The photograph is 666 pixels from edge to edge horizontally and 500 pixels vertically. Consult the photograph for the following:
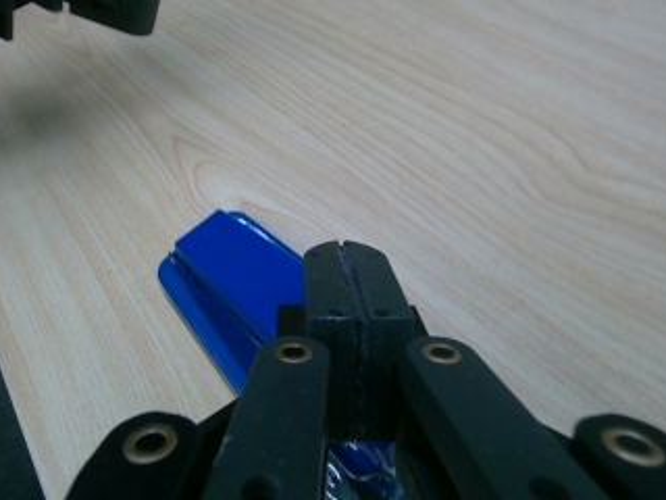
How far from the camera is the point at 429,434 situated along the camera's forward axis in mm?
61

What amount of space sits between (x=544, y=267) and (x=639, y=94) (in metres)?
0.12

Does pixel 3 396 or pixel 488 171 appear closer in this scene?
pixel 488 171

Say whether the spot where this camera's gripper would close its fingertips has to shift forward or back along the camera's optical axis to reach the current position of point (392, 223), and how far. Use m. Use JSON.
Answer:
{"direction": "forward", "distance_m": 0.091}

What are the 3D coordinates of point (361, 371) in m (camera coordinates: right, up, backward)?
(0.005, -0.021, -0.079)

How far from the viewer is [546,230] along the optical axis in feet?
0.63

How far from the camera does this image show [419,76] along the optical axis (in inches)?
10.24

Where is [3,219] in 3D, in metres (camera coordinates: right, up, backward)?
(-0.182, 0.017, -0.237)

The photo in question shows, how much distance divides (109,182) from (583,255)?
0.767 ft

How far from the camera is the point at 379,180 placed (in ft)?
0.72

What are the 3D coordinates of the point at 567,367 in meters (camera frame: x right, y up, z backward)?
(0.080, -0.040, -0.160)

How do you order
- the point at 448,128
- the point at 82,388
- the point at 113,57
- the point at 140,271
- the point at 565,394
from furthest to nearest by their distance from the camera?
1. the point at 113,57
2. the point at 448,128
3. the point at 140,271
4. the point at 82,388
5. the point at 565,394

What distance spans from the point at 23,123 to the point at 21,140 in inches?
0.69

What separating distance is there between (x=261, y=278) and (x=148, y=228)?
0.277 ft

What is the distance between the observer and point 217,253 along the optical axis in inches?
7.13

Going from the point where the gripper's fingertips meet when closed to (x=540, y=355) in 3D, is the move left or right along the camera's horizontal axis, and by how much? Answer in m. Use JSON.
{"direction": "right", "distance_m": 0.071}

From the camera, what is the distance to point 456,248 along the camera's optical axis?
0.19 metres

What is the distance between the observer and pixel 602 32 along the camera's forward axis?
0.857ft

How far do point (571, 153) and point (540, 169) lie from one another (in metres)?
0.02

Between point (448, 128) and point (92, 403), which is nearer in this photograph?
point (92, 403)

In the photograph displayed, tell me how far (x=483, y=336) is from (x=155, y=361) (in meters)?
0.13

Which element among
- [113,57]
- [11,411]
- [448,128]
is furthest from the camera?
[113,57]

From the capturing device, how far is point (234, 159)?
0.788 feet

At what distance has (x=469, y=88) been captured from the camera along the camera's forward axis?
0.817 ft

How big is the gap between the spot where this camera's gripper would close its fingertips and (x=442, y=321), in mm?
77

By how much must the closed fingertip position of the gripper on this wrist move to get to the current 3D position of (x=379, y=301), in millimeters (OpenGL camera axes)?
(7, -3, 28)

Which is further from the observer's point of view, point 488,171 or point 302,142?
point 302,142
